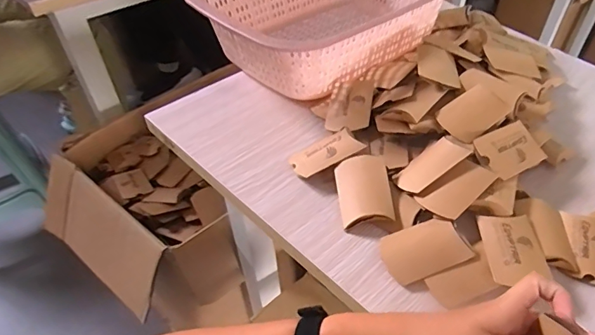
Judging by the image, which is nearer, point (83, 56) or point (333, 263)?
point (333, 263)

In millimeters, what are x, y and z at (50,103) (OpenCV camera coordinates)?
(-904, -233, 1828)

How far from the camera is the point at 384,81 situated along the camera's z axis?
1.932ft

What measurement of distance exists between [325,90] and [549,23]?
1293 mm

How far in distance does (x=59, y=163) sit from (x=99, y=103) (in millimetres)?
214

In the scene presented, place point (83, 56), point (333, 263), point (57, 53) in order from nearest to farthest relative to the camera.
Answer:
point (333, 263) < point (83, 56) < point (57, 53)

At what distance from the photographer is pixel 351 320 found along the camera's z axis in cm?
35.1

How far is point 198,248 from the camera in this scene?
818 mm

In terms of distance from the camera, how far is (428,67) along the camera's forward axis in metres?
0.550

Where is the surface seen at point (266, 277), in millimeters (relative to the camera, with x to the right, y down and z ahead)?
(-55, 213, 863)

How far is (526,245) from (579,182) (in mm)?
158

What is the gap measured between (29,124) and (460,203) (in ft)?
5.940

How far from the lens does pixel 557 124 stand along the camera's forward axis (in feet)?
1.851

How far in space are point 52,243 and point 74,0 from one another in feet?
2.435

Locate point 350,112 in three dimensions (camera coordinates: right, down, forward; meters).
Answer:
(0.070, -0.069, 0.562)

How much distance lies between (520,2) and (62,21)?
1982 millimetres

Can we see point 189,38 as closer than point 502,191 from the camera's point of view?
No

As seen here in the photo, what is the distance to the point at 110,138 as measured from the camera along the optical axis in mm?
1018

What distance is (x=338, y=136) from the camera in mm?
536

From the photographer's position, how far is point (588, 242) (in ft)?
1.372

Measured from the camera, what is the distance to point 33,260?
1.381m

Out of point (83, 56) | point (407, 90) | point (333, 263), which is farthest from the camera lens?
point (83, 56)

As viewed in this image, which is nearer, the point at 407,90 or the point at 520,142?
the point at 520,142
